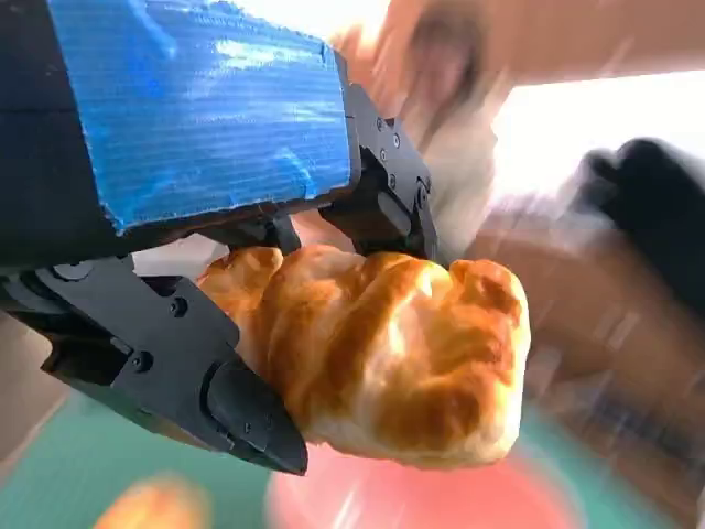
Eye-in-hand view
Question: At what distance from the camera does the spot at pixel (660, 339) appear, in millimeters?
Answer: 1530 mm

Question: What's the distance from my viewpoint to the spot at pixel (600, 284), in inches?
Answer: 67.9 in

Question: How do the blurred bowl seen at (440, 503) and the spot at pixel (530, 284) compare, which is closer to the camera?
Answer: the blurred bowl seen at (440, 503)

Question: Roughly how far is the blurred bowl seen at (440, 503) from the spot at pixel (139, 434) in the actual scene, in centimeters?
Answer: 32.3 cm

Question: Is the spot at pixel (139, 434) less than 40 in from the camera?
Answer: yes

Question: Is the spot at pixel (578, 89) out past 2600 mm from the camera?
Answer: no

